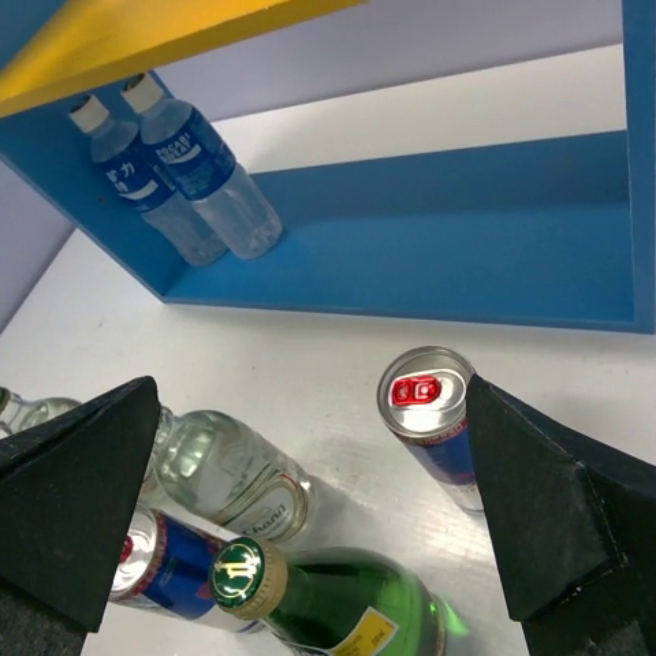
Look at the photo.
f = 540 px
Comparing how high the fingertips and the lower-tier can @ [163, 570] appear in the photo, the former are higher.
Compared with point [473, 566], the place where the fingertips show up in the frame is higher.
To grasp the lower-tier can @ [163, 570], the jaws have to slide left.
